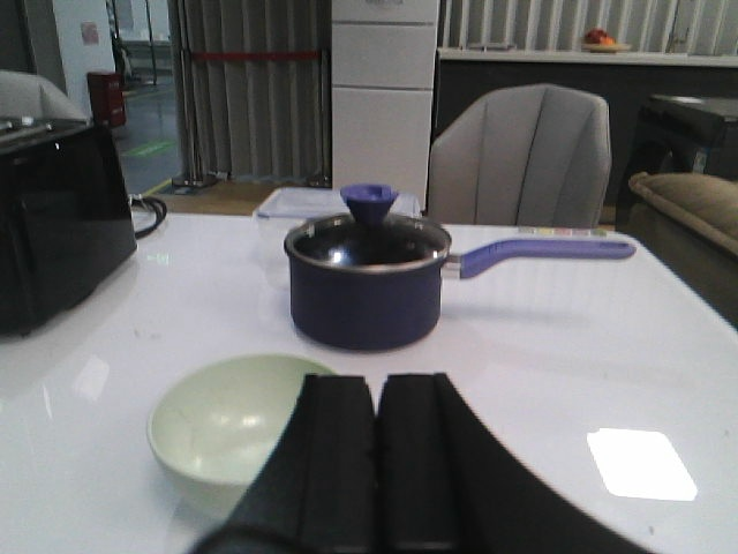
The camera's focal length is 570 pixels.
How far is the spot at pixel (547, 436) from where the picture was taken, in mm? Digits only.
449

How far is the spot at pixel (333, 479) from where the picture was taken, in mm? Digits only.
82

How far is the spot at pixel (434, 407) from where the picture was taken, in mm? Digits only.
104

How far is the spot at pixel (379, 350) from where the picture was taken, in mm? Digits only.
559

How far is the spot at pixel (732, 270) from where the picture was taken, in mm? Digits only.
1237

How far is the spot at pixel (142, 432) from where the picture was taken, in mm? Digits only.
446

